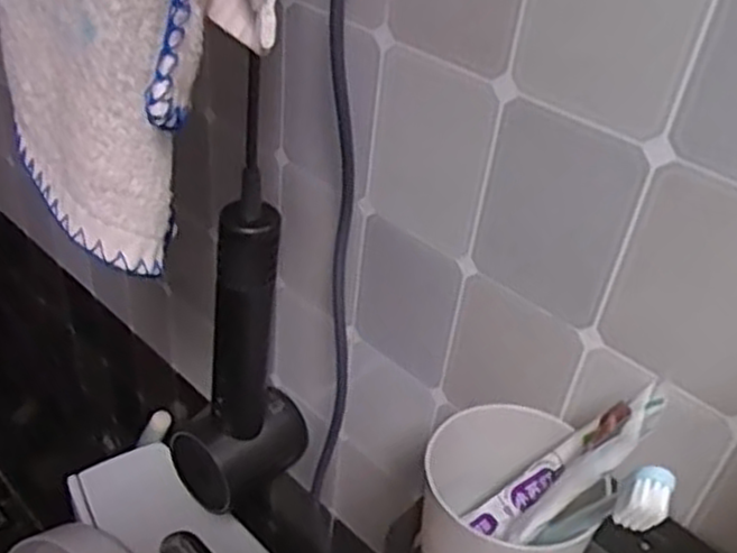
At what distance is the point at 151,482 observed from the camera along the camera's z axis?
82.5 cm

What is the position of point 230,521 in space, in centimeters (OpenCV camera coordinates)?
(-13.5, 24.0, 78.4)

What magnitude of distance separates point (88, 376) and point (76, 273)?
18.7 cm

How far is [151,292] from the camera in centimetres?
79.4

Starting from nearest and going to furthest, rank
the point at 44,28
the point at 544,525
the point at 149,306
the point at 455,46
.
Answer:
the point at 44,28 → the point at 544,525 → the point at 455,46 → the point at 149,306

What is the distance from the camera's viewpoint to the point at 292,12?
18.76 inches

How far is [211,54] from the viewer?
53.2 cm

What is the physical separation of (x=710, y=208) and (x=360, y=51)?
0.191m

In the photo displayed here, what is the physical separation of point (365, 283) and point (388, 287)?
0.016m

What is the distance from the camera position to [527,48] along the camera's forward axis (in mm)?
381

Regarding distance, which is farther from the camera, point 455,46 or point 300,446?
point 300,446

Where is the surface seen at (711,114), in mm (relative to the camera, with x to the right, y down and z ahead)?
(125, -59, 338)

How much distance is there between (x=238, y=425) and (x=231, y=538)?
0.227 m

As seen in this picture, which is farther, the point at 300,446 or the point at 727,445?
the point at 300,446

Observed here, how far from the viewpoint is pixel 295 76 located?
0.515 m

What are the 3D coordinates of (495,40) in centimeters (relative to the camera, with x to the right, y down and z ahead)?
(5.4, -10.4, 39.4)

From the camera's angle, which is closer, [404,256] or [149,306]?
[404,256]

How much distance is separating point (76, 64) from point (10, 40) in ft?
0.157

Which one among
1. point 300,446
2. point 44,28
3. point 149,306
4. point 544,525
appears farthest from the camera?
point 149,306

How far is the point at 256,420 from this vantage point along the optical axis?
23.72 inches

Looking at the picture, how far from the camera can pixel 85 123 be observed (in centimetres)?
27.2

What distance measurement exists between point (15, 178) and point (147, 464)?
37.1 cm

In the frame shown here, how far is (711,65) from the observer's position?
0.332 metres
